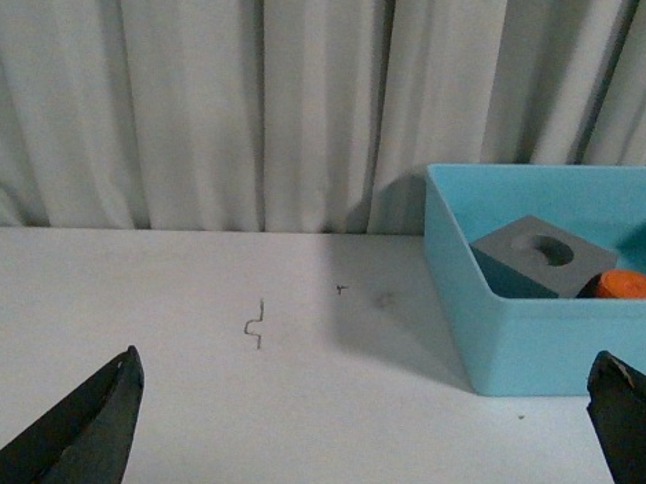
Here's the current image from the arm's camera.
Query: How far ahead of the fingertips, along the approach axis, is the cylinder? Answer in a sentence.
Result: Counting only the direction the gripper points, the cylinder is ahead of the jaw tips by 274 millimeters.
Query: how much to nudge the hand left or right for the cylinder
Answer in a sentence.
Result: Relative to the jaws, the side-to-side position of the cylinder is 248 millimeters right.
